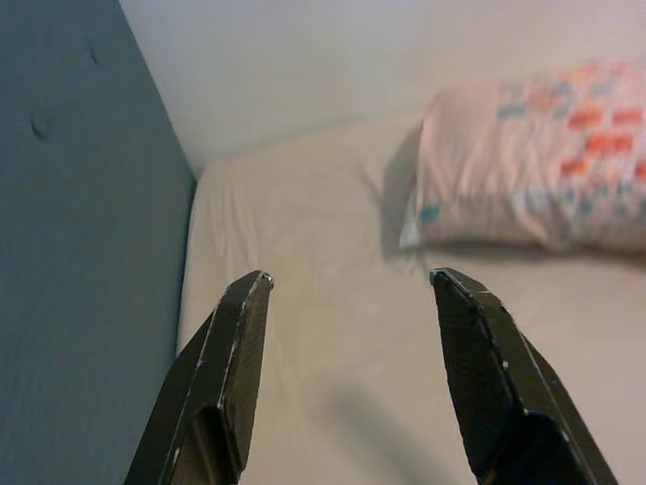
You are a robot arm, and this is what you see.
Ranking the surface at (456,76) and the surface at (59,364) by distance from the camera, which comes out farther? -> The surface at (456,76)
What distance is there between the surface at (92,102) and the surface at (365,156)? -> 51.4 centimeters
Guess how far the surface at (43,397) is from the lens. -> 33.2 centimeters
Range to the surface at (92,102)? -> 51.6 centimeters
